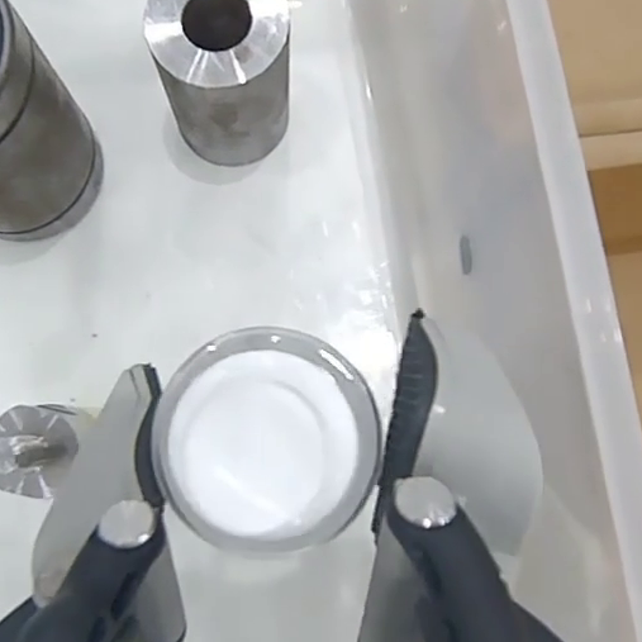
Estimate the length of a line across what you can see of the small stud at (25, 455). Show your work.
Real size ~ 2.4 cm
Endpoints: (6, 491), (52, 405)
Apparent size = sqrt((52 - 6)**2 + (491 - 405)**2) = 98 px
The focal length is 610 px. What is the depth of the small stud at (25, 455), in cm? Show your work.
Distance = focal length * real size / apparent size = 610 * 2.4 / 98 = 14.9 cm
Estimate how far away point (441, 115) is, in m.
0.156
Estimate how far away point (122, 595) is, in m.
0.079
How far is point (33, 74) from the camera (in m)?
0.145
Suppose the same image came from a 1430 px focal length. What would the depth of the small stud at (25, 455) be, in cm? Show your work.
Distance = focal length * real size / apparent size = 1430 * 2.4 / 98 = 35.0 cm
